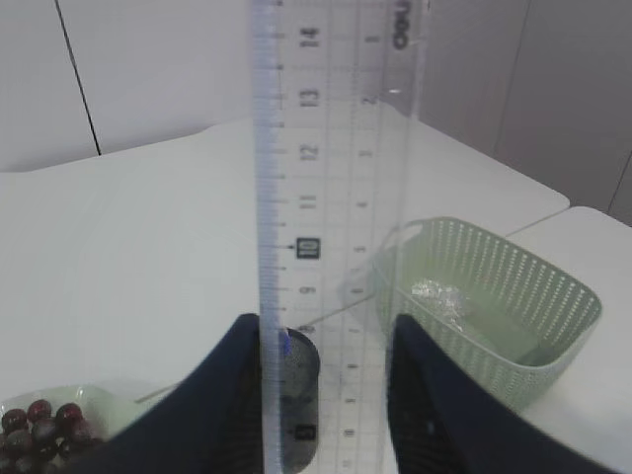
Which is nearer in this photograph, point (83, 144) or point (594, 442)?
point (594, 442)

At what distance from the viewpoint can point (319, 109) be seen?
9.4 cm

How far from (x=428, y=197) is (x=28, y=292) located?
596mm

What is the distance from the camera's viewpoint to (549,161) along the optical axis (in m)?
1.38

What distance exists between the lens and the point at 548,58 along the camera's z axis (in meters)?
1.29

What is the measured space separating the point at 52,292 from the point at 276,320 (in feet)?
2.01

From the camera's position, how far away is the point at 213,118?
103.9 cm

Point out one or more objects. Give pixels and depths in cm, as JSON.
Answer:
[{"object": "ruler", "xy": [335, 197], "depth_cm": 10.1}]

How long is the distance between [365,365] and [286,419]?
25 millimetres

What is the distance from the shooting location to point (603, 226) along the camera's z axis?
72.9 cm

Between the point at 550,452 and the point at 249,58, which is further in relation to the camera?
the point at 249,58

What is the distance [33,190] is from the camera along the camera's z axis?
82.8 centimetres

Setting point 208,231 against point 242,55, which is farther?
point 242,55

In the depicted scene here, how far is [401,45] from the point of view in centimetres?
9.1

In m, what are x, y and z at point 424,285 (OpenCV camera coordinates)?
(0.122, 0.074, 0.556)

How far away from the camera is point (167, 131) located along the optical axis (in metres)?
1.01

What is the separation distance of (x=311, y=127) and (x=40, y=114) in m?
0.94

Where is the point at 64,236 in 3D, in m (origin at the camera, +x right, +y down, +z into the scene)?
(-0.371, 0.023, 0.721)
